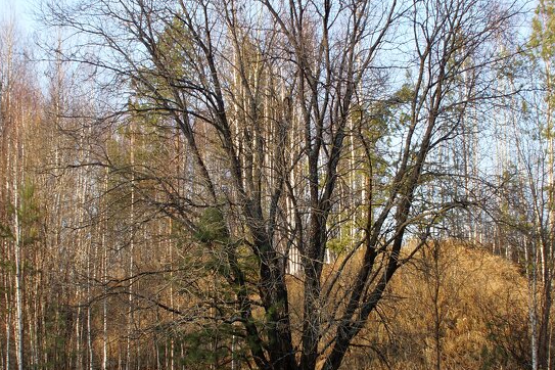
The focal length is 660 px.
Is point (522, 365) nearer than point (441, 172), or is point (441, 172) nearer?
point (441, 172)

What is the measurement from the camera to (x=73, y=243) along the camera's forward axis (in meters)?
17.3

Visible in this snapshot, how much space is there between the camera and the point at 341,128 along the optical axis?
38.6ft

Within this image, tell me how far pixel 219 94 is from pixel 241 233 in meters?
2.73

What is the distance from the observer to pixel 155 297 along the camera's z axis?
1189 cm

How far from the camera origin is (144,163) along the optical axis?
12861 mm

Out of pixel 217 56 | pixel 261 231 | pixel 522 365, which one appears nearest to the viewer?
pixel 261 231

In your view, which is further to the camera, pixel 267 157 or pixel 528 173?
pixel 528 173

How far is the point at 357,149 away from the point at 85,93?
5680 millimetres

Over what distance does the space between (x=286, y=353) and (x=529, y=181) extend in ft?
22.5

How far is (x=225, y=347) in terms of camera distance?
1164 cm

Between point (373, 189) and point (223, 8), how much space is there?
14.4ft

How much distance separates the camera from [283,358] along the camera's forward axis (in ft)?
39.1

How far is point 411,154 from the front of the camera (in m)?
12.1

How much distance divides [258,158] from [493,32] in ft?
16.2

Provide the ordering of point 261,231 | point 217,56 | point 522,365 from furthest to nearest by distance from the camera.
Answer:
point 522,365 → point 217,56 → point 261,231

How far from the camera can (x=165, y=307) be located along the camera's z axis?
35.6ft

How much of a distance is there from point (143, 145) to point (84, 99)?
5.37 ft

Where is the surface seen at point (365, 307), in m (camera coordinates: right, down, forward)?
(1.57, 2.18, 11.62)

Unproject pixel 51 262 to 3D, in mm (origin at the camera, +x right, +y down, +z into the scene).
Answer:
(-5654, 1953, 16667)

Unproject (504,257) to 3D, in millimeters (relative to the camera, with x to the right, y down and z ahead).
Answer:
(6802, 2165, 19518)

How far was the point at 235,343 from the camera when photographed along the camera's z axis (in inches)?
480
